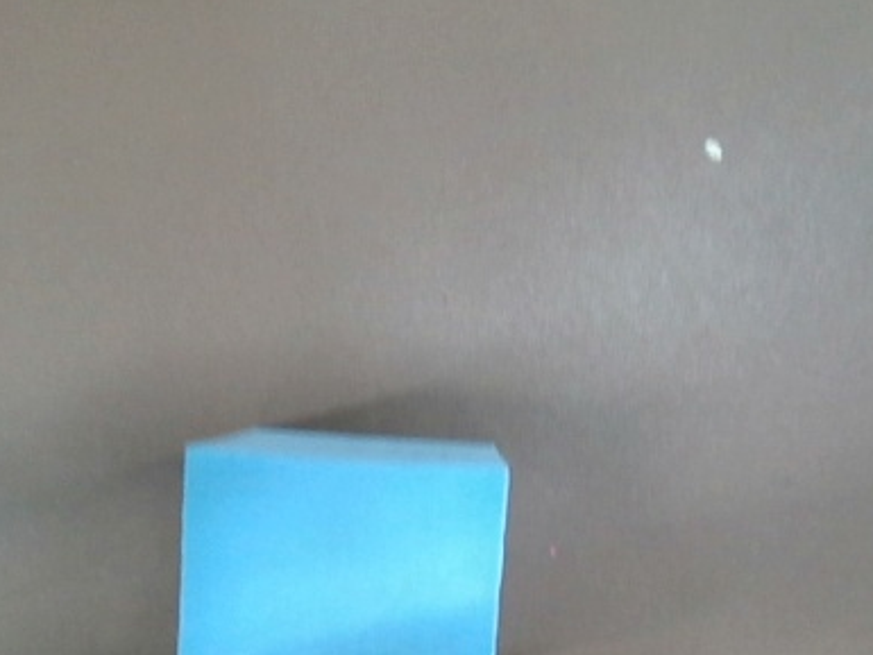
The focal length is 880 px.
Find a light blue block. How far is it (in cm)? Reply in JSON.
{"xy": [338, 554], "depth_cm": 17.1}
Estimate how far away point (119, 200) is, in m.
0.216
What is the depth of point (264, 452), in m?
0.174
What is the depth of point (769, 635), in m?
0.229
